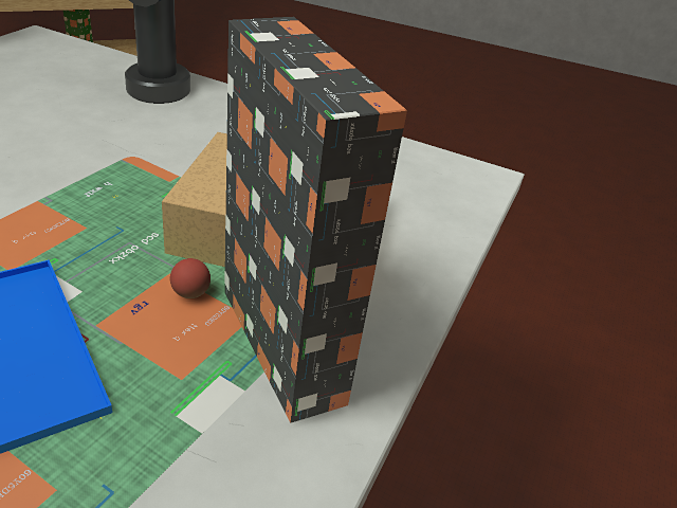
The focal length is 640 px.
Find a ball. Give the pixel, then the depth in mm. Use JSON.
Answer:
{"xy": [189, 278], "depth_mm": 650}

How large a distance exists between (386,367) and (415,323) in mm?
77

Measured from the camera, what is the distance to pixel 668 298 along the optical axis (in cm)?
207.8

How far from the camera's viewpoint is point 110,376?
22.87 inches

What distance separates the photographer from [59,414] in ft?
1.763

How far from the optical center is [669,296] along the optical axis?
208.8 cm

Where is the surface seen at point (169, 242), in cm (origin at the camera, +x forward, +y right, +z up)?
(72.0, -19.3, 1.3)

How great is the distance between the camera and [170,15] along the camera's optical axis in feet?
3.244

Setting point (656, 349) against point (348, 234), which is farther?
point (656, 349)

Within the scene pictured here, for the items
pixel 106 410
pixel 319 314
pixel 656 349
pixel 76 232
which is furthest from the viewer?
pixel 656 349

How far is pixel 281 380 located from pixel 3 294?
0.315 meters

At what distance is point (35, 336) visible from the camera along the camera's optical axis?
1.980 ft

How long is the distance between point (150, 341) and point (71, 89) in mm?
616

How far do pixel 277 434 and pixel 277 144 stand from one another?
254 millimetres

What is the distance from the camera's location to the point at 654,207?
8.308 ft

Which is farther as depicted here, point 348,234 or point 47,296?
point 47,296

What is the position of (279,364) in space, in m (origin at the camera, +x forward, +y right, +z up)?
(0.561, -0.052, -0.098)

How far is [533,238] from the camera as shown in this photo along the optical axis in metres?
2.263

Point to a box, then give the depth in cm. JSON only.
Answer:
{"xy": [304, 205], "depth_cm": 44.4}
